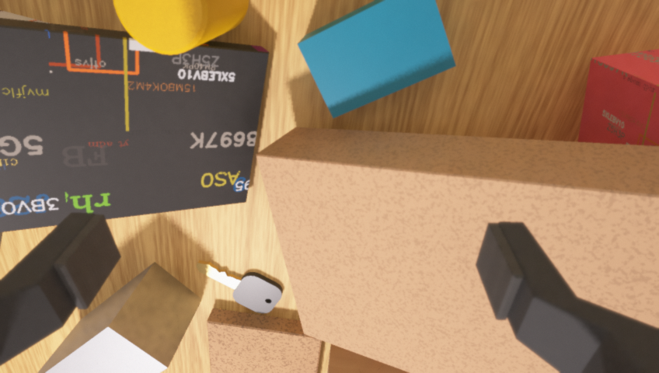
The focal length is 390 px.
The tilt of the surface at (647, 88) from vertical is 0°.
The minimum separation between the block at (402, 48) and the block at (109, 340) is 14.5 centimetres.
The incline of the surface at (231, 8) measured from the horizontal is 90°.
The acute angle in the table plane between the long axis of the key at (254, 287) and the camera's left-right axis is 32°.
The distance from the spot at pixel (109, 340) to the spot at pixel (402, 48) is 19.3 centimetres.
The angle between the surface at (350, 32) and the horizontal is 0°.
